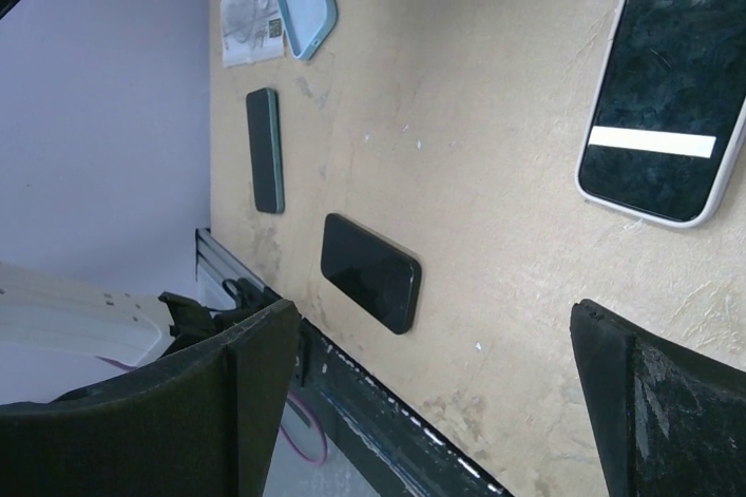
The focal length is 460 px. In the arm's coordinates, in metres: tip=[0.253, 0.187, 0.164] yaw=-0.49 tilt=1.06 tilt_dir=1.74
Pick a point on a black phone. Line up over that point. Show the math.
Black phone: pixel (367, 268)
Going straight down, the gripper lands at: (641, 263)
Offset right in the picture ≈ -0.248 m
Offset up in the picture ≈ -0.029 m
Picture right, in the arm's axes = (cos(yaw), sin(yaw)) = (cos(-0.49), sin(-0.49)) = (0.882, -0.471)
Picture up, in the arm's axes = (-sin(yaw), cos(yaw)) = (0.471, 0.882)
Move = offset right * picture right + offset up * picture up = -0.248 * (0.882, -0.471) + (-0.029) * (0.471, 0.882) = (-0.232, 0.091) m
Target = tip + move = (0.253, 0.187) + (-0.232, 0.091) = (0.021, 0.278) m
Length of the move = sqrt((-0.232)^2 + 0.091^2) = 0.249 m
Lined up to begin with (within 0.02 m)? 0.249 >= 0.02, so no
